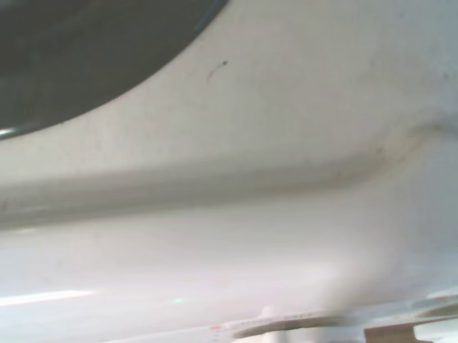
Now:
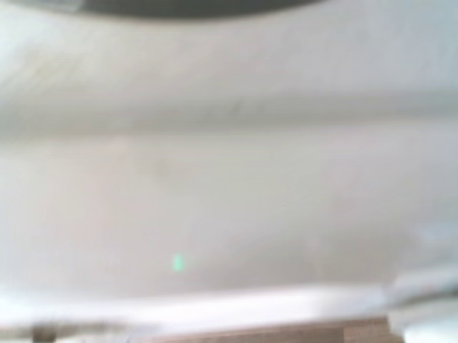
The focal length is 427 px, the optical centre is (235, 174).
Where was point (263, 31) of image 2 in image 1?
[16, 149]
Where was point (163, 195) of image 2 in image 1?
out of view
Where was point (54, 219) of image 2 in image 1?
out of view
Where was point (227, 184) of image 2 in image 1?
out of view
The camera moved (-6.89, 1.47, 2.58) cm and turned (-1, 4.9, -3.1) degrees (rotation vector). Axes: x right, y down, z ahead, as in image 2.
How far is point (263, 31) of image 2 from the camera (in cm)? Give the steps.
In image 1: (16, 149)
Lens distortion: small
With the camera's turn undone = (16, 149) rotated by (1, -4.9, 3.1) degrees = (-31, 127)
Shift in x = -31 - 263 = -294 px
Pixels from centre = -31 - 235 = -266 px
Depth = (focal length · move right - pixels from centre · move ahead) / shift = (427 · (-6.89) - (-266) · 2.58) / (-294) = (-2942.03 - (-686.28)) / (-294) = -2255.75 / (-294) = 7.7 cm
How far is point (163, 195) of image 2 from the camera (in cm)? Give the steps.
In image 1: out of view, so can't triangulate
Depth by eye ≈ 7.0 cm
